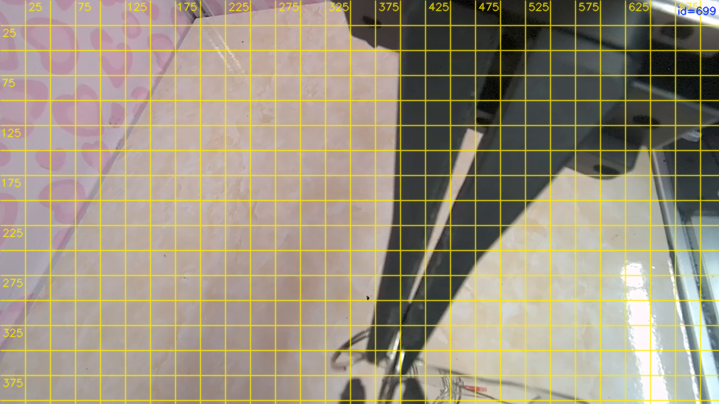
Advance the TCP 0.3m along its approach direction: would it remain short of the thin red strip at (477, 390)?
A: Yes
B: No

B

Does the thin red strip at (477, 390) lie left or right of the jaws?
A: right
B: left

A

